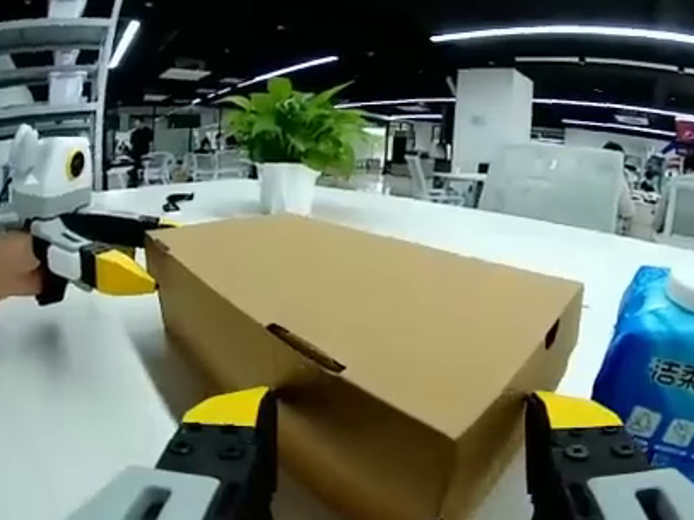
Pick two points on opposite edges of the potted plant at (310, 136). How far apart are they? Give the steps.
True size: about 27.1 cm
Edges: (255, 162), (359, 114)
Size in pixels = sqrt((359 - 255)^2 + (162 - 114)^2) = 115 px
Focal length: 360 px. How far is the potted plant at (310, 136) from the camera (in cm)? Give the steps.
Distance = focal length * true size / size in pixels = 360 * 27.1 / 115 = 84.8 cm
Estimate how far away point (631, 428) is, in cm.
10.2
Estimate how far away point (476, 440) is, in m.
0.087
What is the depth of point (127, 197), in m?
1.001
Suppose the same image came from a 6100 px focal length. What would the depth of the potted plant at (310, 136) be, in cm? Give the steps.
Distance = focal length * true size / size in pixels = 6100 * 27.1 / 115 = 1437.5 cm
